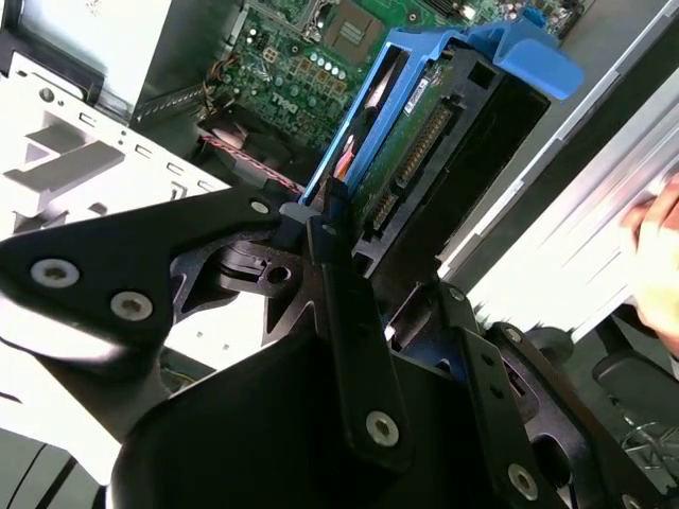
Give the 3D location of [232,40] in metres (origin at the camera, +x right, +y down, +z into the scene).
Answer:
(-0.095, -0.191, 0.376)

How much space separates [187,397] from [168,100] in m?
0.308

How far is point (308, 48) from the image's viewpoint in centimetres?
37.3

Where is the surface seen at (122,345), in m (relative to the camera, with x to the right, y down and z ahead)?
(-0.033, 0.014, 0.063)

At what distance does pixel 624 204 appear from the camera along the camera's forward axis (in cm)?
44.2

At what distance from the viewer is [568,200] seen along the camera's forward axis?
444 millimetres

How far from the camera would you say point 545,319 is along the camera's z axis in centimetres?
51.8

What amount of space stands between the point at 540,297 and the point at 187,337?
46.0cm

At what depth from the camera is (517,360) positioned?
11.4cm

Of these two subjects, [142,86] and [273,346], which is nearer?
[273,346]

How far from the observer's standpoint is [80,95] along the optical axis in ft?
0.839

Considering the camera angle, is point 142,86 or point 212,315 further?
point 212,315

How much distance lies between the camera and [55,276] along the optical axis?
6.7 cm

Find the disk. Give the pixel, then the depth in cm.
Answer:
[424, 121], 11.5 cm

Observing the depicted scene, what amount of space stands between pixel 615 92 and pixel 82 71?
314 millimetres

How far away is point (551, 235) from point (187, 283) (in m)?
0.459

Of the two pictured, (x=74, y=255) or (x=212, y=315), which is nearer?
(x=74, y=255)

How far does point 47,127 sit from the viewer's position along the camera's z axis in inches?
16.87
